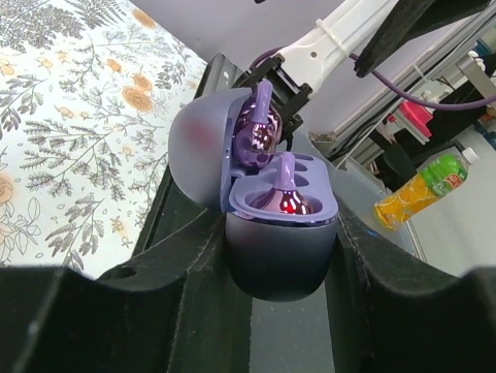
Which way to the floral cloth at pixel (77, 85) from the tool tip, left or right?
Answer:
left
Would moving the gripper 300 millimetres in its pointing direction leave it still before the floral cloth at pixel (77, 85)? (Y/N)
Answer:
N
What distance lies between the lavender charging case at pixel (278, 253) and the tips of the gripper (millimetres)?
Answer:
60
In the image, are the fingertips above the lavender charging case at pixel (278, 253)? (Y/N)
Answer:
Y
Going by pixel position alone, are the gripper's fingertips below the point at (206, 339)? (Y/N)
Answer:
N
